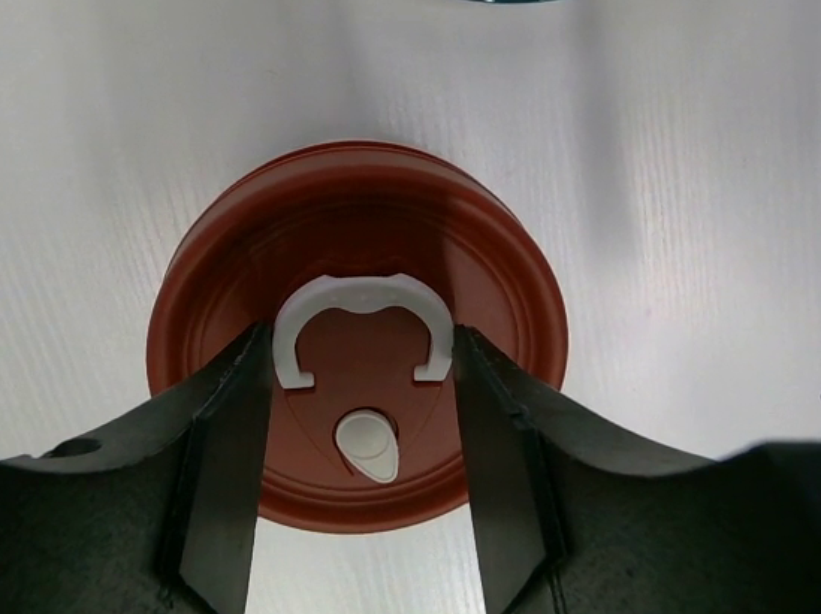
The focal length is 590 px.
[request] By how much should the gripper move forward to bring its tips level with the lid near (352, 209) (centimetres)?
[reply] 1.9
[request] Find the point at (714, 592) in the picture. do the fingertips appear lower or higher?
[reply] higher
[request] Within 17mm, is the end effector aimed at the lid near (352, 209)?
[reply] no
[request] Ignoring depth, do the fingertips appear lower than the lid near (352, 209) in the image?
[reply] yes
